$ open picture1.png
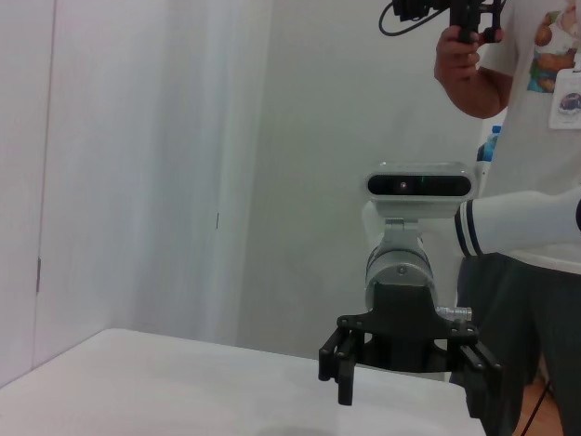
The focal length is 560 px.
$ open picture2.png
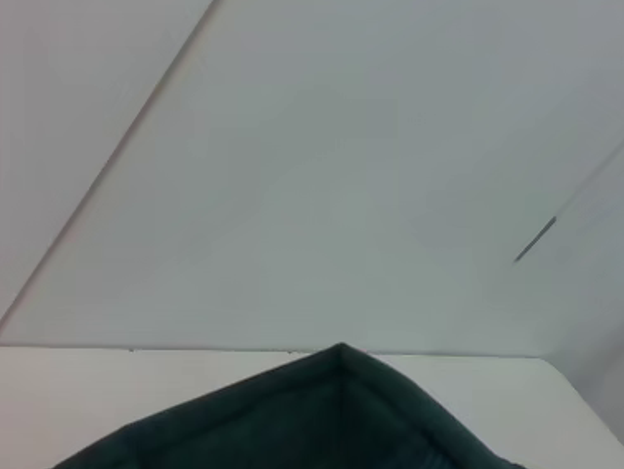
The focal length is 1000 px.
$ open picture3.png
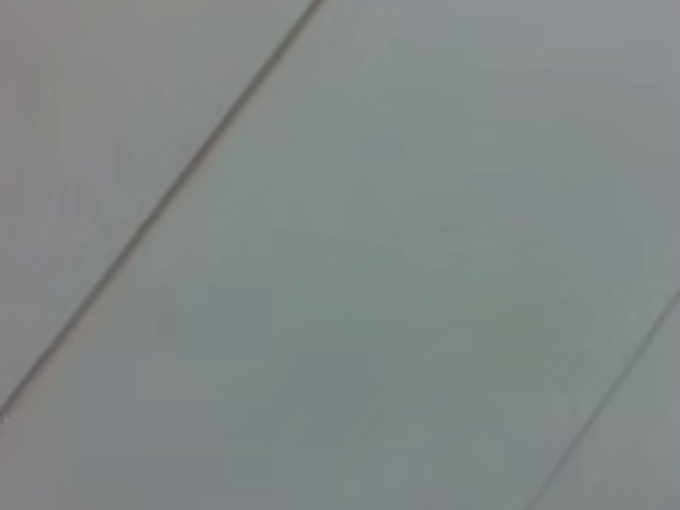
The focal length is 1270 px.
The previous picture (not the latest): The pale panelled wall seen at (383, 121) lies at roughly 520 millimeters from the camera.
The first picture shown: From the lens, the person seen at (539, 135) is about 931 millimeters away.
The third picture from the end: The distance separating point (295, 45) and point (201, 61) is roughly 678 millimeters.
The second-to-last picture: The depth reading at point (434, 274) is 682 millimeters.
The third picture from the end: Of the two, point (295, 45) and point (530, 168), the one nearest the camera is point (530, 168).
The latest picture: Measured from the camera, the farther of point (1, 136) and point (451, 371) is point (451, 371).
